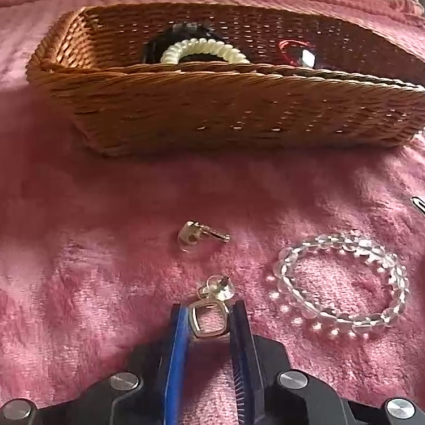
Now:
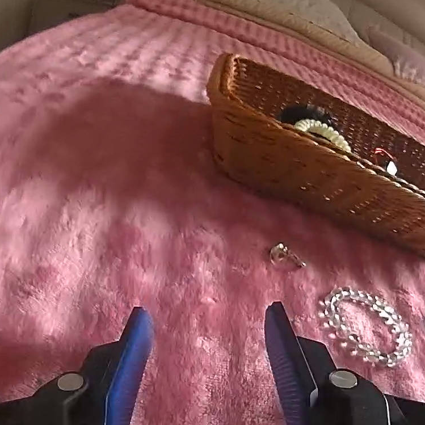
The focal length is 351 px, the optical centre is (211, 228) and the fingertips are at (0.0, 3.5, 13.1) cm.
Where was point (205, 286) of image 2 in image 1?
[103, 333]
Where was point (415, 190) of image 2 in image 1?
[344, 77]
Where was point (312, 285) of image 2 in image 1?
[251, 257]
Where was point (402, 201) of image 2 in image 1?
[332, 96]
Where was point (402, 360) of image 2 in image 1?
[403, 308]
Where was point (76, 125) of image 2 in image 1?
out of view
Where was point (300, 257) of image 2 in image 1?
[221, 225]
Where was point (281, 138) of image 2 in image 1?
[130, 88]
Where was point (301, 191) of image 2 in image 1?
[201, 133]
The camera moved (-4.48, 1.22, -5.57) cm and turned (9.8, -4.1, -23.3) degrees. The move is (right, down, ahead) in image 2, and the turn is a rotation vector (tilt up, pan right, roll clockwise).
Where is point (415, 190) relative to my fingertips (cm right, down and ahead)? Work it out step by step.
Match in image 1: (344, 77)
Lens distortion: too large to triangulate
Depth by eye: about 22.0 cm
Right of the camera: about 14.7 cm
Down from the camera: about -2.7 cm
Offset = (right, down, depth) - fingertips = (14.7, -2.7, 22.0) - (0.0, 3.5, 13.1) = (14.7, -6.2, 8.9) cm
Would closing now pinch that exact spot? no
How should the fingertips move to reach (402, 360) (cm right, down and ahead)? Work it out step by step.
Match in image 1: (403, 308)
Lens distortion: significant, but it mostly cancels in the depth
Without the rotation = (403, 308) rotated by (-9.8, 4.1, 23.3) degrees = (386, 463)
Disparity in y = 463 - 360 = 103 px
Pixels from centre = 463 - 228 = 235 px
Depth = (focal length * move down - pixels from centre * move ahead) / disparity = (351 * 1.22 - 235 * (-5.57)) / 103 = (428.22 - (-1308.95)) / 103 = 1737.17 / 103 = 16.9 cm
Right of the camera: about 10.9 cm
Down from the camera: about 7.5 cm
Offset = (right, down, depth) - fingertips = (10.9, 7.5, 16.9) - (0.0, 3.5, 13.1) = (10.9, 4.0, 3.8) cm
Would closing now pinch that exact spot? no
